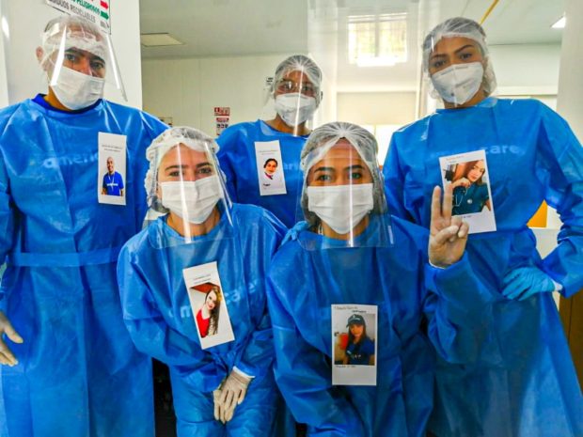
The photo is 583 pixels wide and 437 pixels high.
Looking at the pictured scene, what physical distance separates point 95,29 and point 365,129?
101 cm

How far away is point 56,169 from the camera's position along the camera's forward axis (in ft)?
4.68

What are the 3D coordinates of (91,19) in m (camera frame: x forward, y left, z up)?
(2.02, 0.93, 0.93)

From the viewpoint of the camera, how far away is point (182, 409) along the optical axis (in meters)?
1.41

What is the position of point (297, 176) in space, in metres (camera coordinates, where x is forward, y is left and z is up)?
(1.80, -0.03, 0.18)

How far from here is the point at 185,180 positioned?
132 cm

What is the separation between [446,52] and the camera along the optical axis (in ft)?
4.61

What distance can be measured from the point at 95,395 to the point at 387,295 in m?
1.07

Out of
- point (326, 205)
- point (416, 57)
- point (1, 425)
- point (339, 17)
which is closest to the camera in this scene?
point (326, 205)

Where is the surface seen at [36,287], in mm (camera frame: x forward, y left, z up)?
(1458, 857, -231)

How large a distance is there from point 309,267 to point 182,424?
668mm

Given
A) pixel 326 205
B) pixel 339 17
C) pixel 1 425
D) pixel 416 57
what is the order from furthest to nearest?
pixel 339 17
pixel 416 57
pixel 1 425
pixel 326 205

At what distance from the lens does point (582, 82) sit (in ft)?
6.61

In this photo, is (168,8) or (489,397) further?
(168,8)

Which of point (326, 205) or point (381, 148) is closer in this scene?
point (326, 205)

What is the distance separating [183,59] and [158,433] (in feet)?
9.25

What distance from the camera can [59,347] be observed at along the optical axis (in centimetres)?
147

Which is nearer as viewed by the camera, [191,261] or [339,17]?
[191,261]

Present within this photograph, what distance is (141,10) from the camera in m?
3.69

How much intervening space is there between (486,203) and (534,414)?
0.65 meters

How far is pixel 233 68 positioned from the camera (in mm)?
3021

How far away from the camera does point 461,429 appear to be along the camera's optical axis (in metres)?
1.36

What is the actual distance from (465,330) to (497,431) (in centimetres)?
41
